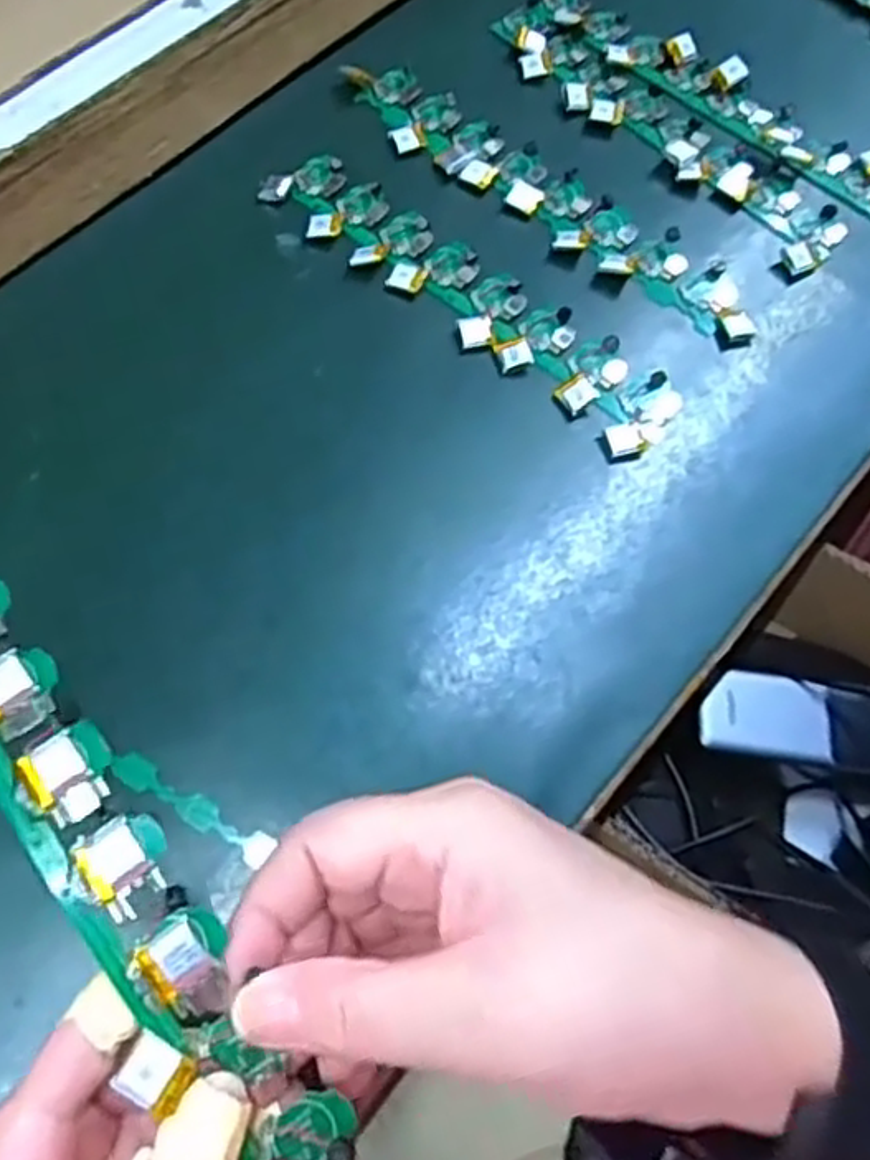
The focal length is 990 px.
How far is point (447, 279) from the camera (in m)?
0.464
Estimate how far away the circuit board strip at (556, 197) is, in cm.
49.7
